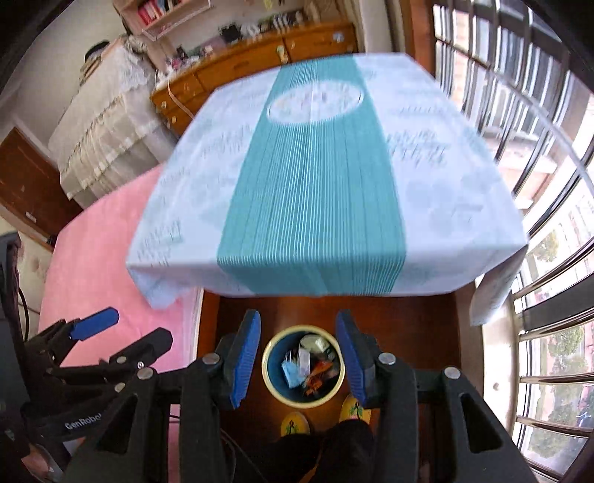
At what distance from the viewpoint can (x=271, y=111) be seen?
1.339 feet

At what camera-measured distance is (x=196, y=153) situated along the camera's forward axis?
42.1cm

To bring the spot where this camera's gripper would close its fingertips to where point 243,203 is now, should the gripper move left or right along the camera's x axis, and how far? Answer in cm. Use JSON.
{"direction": "left", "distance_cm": 7.8}

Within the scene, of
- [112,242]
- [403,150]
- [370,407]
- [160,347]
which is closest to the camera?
[370,407]

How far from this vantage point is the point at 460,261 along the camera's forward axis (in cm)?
21.8

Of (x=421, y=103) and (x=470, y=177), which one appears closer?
(x=470, y=177)

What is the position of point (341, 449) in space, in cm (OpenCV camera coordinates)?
(12.0, 53.0, 44.6)

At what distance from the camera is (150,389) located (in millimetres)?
57

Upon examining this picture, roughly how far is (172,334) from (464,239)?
2.238 feet

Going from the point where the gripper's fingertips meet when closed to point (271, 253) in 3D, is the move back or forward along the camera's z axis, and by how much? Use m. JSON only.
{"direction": "forward", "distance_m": 0.134}

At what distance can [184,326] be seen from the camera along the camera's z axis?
1.959 ft

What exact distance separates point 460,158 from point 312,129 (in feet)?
0.799

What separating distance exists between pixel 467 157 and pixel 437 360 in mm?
737

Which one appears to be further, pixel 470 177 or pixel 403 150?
pixel 403 150

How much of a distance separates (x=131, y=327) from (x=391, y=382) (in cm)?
64.5

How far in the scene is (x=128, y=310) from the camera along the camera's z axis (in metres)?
0.488

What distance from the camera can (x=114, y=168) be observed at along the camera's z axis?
1.181m

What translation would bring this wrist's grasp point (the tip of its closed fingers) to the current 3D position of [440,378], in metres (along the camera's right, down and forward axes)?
(0.055, 0.012, -0.062)

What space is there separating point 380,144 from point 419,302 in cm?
69.3

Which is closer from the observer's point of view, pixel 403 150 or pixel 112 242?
pixel 403 150

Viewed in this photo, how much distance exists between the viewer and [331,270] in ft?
0.864

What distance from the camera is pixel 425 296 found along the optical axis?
78.0 centimetres

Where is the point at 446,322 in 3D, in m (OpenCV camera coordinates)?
(0.574, 0.257, 0.713)

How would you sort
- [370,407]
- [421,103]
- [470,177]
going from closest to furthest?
[370,407], [470,177], [421,103]

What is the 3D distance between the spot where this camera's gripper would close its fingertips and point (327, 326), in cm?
76.3

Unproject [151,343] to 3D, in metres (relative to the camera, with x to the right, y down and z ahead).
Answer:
(-0.096, 0.058, 0.119)

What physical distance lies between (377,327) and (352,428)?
0.388m
